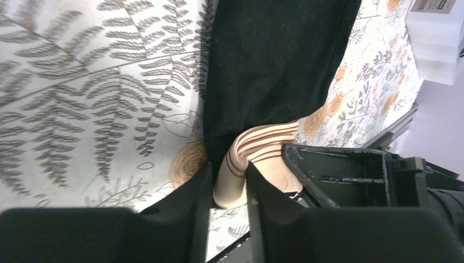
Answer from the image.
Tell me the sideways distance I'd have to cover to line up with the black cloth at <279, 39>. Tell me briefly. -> Close to 1.2 inches to the right.
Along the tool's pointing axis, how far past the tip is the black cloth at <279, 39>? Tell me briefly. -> About 2.4 inches.
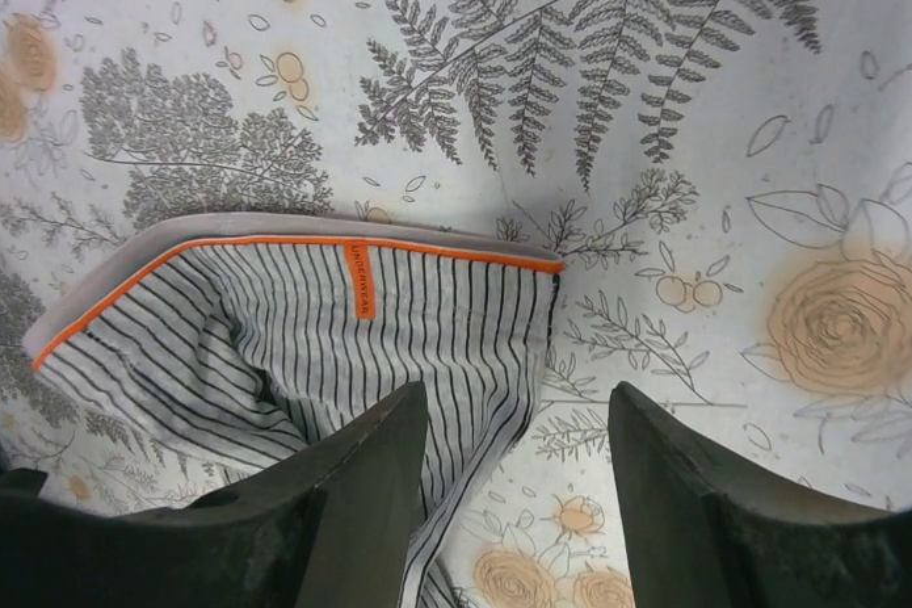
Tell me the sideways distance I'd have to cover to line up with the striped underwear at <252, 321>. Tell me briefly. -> Close to 4.4 inches to the left.
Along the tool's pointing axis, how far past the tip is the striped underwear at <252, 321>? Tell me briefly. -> About 2.8 inches.
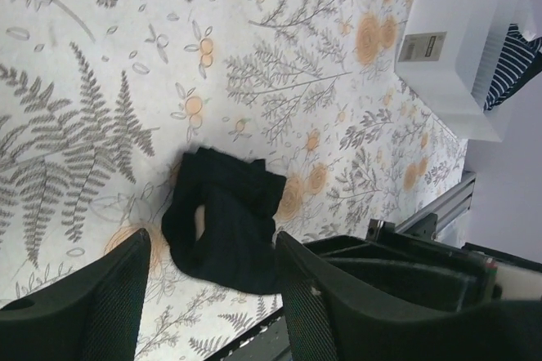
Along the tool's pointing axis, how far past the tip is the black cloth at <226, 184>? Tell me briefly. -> About 2.4 inches.
